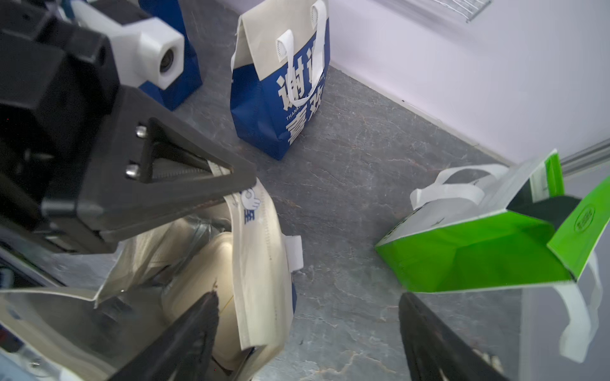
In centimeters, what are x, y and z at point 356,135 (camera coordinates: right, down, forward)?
(13.0, -11.9, 55.3)

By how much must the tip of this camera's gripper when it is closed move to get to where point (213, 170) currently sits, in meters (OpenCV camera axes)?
(-0.059, -0.059, 0.039)

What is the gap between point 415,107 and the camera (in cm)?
61.8

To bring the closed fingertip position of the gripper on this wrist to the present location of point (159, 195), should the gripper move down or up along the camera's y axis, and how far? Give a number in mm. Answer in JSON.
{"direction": "up", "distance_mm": 46}

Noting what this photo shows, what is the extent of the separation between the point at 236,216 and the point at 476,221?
244mm

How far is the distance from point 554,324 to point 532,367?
9.2cm

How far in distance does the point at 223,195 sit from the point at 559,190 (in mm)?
339

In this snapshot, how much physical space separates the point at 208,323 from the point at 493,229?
0.910ft

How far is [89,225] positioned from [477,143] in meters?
0.783

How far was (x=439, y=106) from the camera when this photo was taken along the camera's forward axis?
584 mm

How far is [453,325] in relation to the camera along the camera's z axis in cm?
41.6

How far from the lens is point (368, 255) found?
44.1 centimetres

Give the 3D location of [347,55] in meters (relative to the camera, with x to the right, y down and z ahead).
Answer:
(0.116, -0.345, 0.610)

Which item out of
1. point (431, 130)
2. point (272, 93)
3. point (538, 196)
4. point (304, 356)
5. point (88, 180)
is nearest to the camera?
point (88, 180)

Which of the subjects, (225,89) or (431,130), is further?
(431,130)

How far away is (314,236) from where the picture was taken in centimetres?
43.6

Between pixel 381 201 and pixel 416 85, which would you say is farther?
pixel 416 85

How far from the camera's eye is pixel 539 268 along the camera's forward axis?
20.0cm

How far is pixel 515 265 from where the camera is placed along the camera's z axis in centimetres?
22.0

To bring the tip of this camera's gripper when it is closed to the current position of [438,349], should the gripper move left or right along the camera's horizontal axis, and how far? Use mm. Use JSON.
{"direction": "right", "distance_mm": 42}

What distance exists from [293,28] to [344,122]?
29.1cm

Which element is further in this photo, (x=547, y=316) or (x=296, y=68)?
(x=547, y=316)

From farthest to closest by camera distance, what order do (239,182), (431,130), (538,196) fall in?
(431,130)
(538,196)
(239,182)

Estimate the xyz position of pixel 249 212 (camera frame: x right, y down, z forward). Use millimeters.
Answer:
(-36, 16, 136)

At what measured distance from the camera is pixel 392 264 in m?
0.405

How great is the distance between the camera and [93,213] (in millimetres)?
83

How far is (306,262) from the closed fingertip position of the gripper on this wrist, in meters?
0.332
